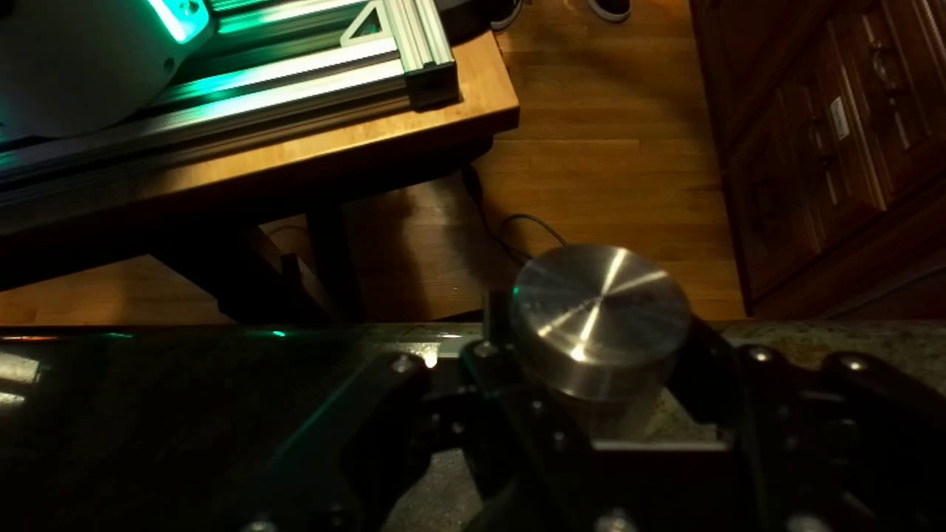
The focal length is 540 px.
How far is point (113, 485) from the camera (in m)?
0.309
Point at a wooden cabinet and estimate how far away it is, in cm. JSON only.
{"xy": [812, 163], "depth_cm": 97.5}
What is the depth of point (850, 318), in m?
0.885
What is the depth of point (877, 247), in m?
0.815
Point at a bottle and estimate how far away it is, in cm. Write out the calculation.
Position in the image: (591, 386)
Endpoints: (511, 295), (672, 373)
Span in the image = √((672 − 511)² + (373 − 295)²) = 179 px
True span ≈ 4.4 cm
Depth = focal length × true span ÷ span in the image = 540 × 4.4 ÷ 179 = 13.3 cm
